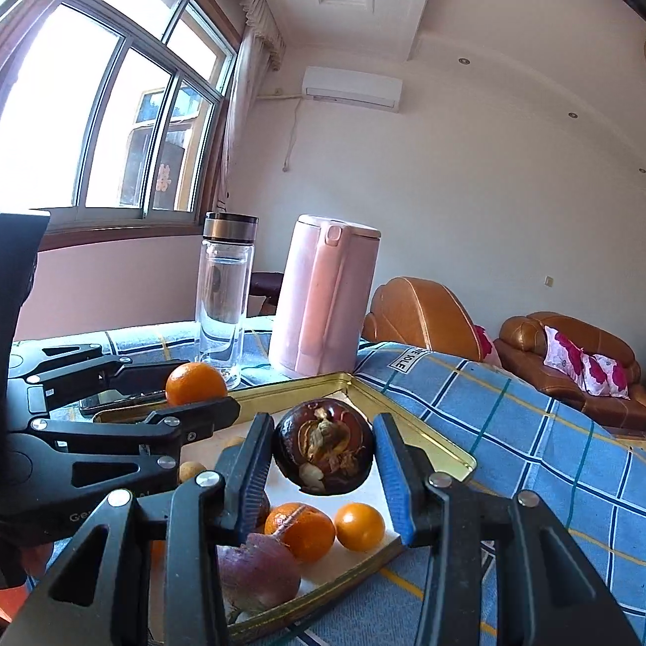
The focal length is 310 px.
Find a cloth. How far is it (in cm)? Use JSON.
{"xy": [517, 427], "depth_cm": 33.0}
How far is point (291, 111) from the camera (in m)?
1.997
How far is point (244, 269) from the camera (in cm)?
33.9
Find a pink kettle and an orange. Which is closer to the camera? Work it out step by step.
Pink kettle: at (327, 283), depth ≈ 32.8 cm
Orange: at (360, 525), depth ≈ 17.8 cm
Compare the depths: 17.8 < 32.8
Answer: orange
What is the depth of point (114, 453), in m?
0.096
